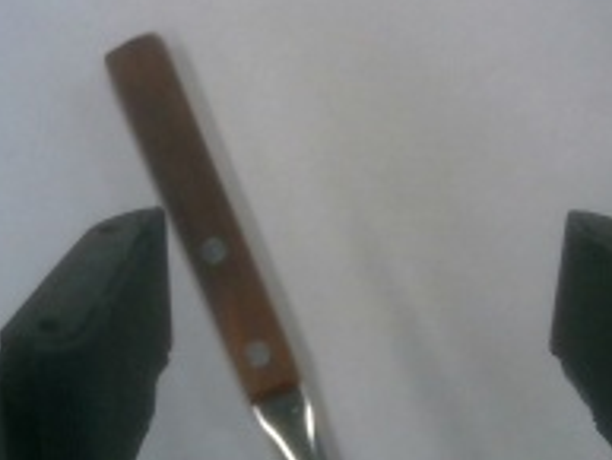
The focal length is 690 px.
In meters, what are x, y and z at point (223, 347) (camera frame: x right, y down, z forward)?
(-0.021, 0.029, 0.173)

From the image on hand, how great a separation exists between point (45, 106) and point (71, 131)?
0.011 meters

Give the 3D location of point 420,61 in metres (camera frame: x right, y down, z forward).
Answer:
(0.030, -0.044, 0.181)

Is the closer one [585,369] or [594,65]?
[585,369]

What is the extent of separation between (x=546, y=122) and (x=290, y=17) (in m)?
0.073

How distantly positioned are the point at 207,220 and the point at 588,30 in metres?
0.110

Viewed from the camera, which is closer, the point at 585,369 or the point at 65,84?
the point at 585,369

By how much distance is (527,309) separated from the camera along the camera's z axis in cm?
16.8

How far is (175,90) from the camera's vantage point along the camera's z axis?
177 mm

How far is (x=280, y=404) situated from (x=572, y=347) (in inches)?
3.27

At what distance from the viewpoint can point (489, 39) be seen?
0.180 meters

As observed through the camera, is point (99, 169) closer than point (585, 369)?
No

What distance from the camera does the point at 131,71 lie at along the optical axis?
0.587 feet

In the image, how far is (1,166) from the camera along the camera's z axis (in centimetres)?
18.7

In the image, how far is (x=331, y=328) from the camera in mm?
171

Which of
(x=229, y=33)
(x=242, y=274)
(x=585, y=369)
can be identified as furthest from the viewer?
(x=229, y=33)

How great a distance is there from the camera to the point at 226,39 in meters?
0.187

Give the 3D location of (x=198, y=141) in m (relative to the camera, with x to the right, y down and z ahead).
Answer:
(-0.027, -0.022, 0.173)

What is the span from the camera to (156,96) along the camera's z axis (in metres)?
0.177

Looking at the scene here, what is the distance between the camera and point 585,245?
93 millimetres

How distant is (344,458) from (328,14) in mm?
115

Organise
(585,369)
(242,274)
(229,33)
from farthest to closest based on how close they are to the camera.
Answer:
(229,33) > (242,274) > (585,369)

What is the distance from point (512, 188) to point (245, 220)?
0.068m
